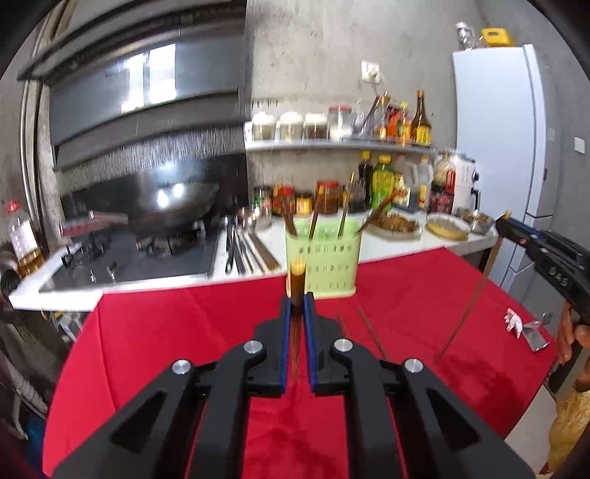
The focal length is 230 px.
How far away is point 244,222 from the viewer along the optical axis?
2.396 ft

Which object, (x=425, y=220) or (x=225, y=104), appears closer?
(x=225, y=104)

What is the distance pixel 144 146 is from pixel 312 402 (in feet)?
3.05

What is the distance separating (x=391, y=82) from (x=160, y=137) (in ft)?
3.20

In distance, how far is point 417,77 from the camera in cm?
72.7

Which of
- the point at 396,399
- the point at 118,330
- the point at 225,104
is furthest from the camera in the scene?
the point at 225,104

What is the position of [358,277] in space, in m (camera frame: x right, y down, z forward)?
(0.144, 0.065, 0.493)

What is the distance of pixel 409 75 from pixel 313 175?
2.281ft

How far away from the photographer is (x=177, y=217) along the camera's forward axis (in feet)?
1.69

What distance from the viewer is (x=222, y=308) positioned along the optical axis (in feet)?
1.35

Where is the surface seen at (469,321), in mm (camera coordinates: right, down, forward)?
(348, 144, 336)

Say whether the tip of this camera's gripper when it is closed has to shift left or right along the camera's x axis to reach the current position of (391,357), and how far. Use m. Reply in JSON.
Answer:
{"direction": "right", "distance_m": 0.149}

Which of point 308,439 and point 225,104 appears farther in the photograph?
point 225,104

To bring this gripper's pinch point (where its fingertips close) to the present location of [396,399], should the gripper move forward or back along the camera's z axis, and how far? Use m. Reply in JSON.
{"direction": "back", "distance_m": 0.069}

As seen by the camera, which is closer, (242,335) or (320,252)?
(242,335)

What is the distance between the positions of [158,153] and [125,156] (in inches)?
5.91

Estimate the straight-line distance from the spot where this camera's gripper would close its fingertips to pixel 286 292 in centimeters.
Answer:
33.0

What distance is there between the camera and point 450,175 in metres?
0.73

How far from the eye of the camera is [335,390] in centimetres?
6.7

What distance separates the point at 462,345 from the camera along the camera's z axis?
290mm

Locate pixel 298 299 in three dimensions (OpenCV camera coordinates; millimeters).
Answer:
(2, 26, 114)

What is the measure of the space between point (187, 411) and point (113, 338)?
0.43m

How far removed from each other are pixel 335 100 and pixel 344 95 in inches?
1.78

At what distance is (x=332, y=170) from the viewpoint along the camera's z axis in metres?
0.88

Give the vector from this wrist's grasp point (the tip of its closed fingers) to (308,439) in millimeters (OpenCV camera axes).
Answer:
(17, 190, 67)

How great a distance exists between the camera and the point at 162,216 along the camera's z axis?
47.7cm

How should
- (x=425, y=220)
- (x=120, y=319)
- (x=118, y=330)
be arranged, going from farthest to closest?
1. (x=425, y=220)
2. (x=120, y=319)
3. (x=118, y=330)
